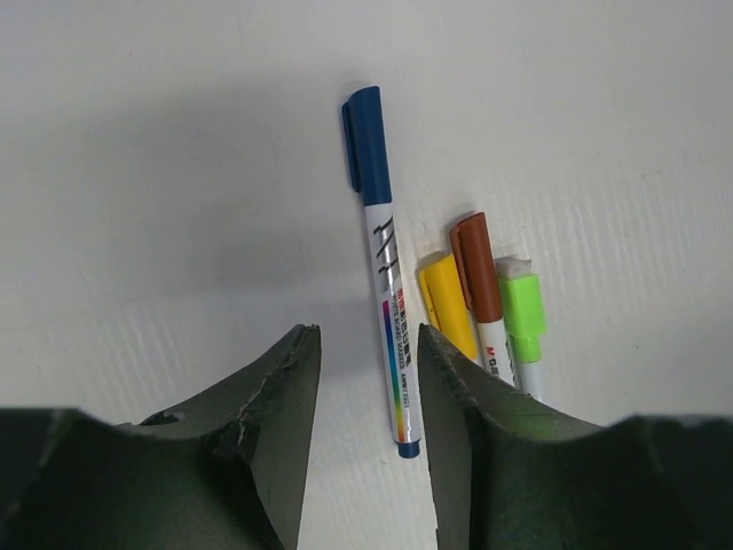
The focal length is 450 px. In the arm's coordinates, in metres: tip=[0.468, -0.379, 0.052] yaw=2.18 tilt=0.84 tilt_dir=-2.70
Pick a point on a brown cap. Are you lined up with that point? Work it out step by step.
Brown cap: at (470, 235)
Going straight down, the gripper lands at: (356, 322)
Offset right in the picture ≈ 0.040 m
Offset up in the picture ≈ 0.033 m
Picture right, in the arm's axes = (cos(yaw), sin(yaw)) = (cos(2.18), sin(2.18)) = (-0.572, 0.820)
Picture up, in the arm's axes = (-sin(yaw), cos(yaw)) = (-0.820, -0.572)
Move = offset right × picture right + offset up × picture up = 0.040 × (-0.572, 0.820) + 0.033 × (-0.820, -0.572) = (-0.050, 0.014) m
New position = tip + move = (0.468, -0.379) + (-0.050, 0.014) = (0.418, -0.365) m
Distance to move = √((-0.050)² + 0.014²) = 0.052 m
Lined up (within 0.02 m)? 0.052 ≥ 0.02, so no
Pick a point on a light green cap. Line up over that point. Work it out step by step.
Light green cap: at (522, 306)
Going straight down, the gripper lands at: (356, 322)
Offset right in the picture ≈ 0.061 m
Offset up in the picture ≈ 0.007 m
Picture right, in the arm's axes = (cos(yaw), sin(yaw)) = (cos(2.18), sin(2.18)) = (-0.572, 0.820)
Picture up, in the arm's axes = (-sin(yaw), cos(yaw)) = (-0.820, -0.572)
Move = offset right × picture right + offset up × picture up = 0.061 × (-0.572, 0.820) + 0.007 × (-0.820, -0.572) = (-0.041, 0.046) m
New position = tip + move = (0.468, -0.379) + (-0.041, 0.046) = (0.427, -0.333) m
Distance to move = √((-0.041)² + 0.046²) = 0.062 m
Lined up already (within 0.02 m)? 0.062 ≥ 0.02, so no
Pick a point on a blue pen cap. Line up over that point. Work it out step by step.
Blue pen cap: at (360, 111)
Going straight down, the gripper lands at: (356, 322)
Offset right in the picture ≈ -0.001 m
Offset up in the picture ≈ 0.076 m
Picture right, in the arm's axes = (cos(yaw), sin(yaw)) = (cos(2.18), sin(2.18)) = (-0.572, 0.820)
Picture up, in the arm's axes = (-sin(yaw), cos(yaw)) = (-0.820, -0.572)
Move = offset right × picture right + offset up × picture up = -0.001 × (-0.572, 0.820) + 0.076 × (-0.820, -0.572) = (-0.062, -0.044) m
New position = tip + move = (0.468, -0.379) + (-0.062, -0.044) = (0.406, -0.423) m
Distance to move = √((-0.062)² + (-0.044)²) = 0.076 m
Lined up already (within 0.02 m)? 0.076 ≥ 0.02, so no
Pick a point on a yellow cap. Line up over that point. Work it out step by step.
Yellow cap: at (441, 292)
Going straight down, the gripper lands at: (356, 322)
Offset right in the picture ≈ 0.030 m
Offset up in the picture ≈ 0.012 m
Picture right, in the arm's axes = (cos(yaw), sin(yaw)) = (cos(2.18), sin(2.18)) = (-0.572, 0.820)
Picture up, in the arm's axes = (-sin(yaw), cos(yaw)) = (-0.820, -0.572)
Move = offset right × picture right + offset up × picture up = 0.030 × (-0.572, 0.820) + 0.012 × (-0.820, -0.572) = (-0.027, 0.018) m
New position = tip + move = (0.468, -0.379) + (-0.027, 0.018) = (0.441, -0.361) m
Distance to move = √((-0.027)² + 0.018²) = 0.032 m
Lined up already (within 0.02 m)? 0.032 ≥ 0.02, so no
